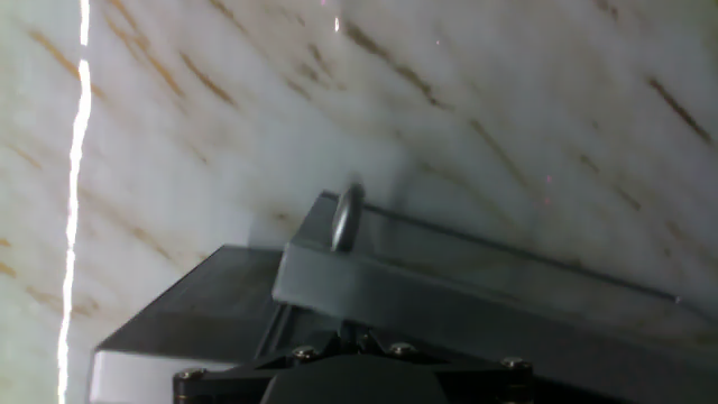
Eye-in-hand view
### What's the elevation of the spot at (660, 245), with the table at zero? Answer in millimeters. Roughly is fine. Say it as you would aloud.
Zero millimetres.

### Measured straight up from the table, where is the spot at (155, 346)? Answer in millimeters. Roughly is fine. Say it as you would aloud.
Two hundred forty-seven millimetres.

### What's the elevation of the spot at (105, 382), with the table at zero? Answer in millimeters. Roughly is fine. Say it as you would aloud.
Two hundred fifty-eight millimetres.

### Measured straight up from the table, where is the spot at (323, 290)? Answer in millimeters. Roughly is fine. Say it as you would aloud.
Two hundred thirty-seven millimetres.

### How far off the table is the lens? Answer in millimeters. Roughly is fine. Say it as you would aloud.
Five hundred three millimetres.

